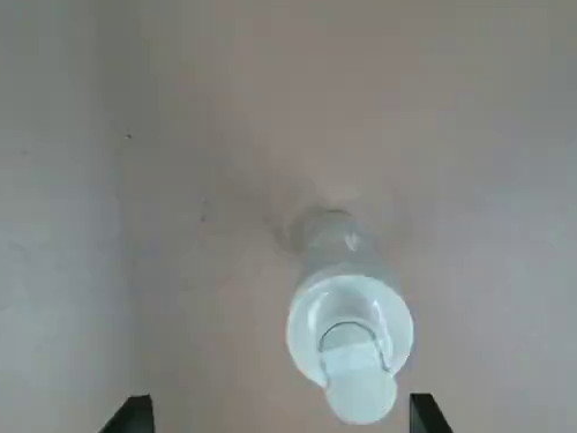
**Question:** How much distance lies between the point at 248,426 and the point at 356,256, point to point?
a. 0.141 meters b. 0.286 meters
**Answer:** b. 0.286 meters

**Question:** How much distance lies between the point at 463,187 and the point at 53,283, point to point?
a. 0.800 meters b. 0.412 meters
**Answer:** b. 0.412 meters

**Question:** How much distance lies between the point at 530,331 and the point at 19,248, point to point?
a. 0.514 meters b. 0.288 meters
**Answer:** a. 0.514 meters

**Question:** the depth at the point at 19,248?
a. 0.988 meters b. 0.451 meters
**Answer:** b. 0.451 meters

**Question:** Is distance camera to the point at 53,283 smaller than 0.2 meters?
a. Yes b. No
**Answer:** b. No

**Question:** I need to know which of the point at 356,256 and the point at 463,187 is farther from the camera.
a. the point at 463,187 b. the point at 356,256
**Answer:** a. the point at 463,187

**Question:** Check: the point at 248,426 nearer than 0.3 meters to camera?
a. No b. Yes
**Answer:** a. No

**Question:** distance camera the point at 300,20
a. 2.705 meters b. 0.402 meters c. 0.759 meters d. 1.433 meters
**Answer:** b. 0.402 meters

